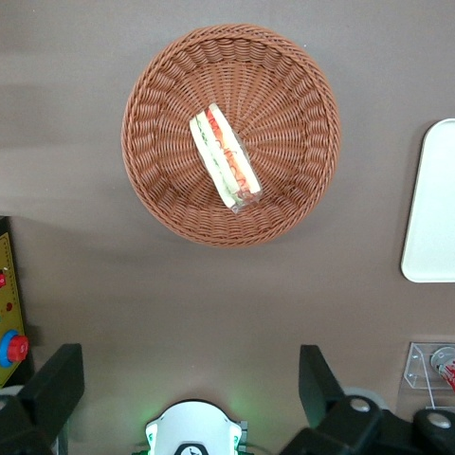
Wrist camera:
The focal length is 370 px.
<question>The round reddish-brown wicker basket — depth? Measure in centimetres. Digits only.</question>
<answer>54</answer>
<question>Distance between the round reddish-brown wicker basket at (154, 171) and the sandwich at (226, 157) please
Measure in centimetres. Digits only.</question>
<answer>13</answer>
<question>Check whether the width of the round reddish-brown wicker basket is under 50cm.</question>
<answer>yes</answer>
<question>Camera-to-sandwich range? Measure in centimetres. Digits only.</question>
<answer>46</answer>
